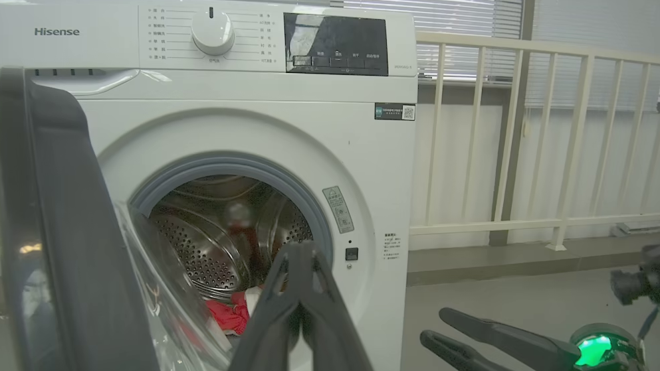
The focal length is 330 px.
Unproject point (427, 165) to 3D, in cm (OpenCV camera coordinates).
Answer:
(48.4, -9.2, 165.8)

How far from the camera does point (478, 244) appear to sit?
6.143ft

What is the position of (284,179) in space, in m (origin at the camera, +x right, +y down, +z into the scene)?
(-0.069, -0.007, 0.490)

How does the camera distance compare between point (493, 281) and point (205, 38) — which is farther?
point (493, 281)

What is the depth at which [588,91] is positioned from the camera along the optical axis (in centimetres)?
168.9

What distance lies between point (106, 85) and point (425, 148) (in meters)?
1.434

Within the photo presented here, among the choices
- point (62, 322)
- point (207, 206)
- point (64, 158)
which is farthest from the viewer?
point (207, 206)

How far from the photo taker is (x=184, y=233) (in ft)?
2.687

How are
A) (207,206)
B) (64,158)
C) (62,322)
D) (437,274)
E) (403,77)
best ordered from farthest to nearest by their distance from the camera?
(437,274) → (207,206) → (403,77) → (64,158) → (62,322)

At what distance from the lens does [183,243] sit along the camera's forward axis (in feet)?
2.698

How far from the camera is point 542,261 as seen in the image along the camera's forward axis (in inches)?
63.56

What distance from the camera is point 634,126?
182.3 centimetres

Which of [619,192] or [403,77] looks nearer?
[403,77]

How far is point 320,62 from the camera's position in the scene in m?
0.473

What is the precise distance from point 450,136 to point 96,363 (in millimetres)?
1744

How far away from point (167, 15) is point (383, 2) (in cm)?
131.6

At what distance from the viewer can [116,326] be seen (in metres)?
0.113

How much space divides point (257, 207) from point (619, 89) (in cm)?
203.3

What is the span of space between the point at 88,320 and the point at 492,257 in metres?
1.821

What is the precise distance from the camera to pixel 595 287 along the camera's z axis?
4.791 ft

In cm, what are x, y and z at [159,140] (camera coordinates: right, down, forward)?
(-23.6, -6.2, 44.4)

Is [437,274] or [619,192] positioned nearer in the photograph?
[437,274]

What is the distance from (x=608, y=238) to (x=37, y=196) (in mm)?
2519
